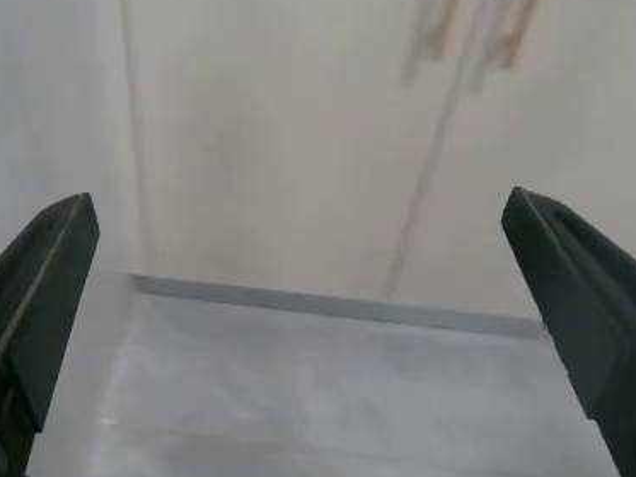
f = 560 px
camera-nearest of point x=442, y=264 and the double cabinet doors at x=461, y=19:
the double cabinet doors at x=461, y=19
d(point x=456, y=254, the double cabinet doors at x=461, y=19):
374 millimetres
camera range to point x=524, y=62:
669 millimetres
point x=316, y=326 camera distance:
1038 millimetres
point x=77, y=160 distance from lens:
615 millimetres
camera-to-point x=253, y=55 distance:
656 millimetres
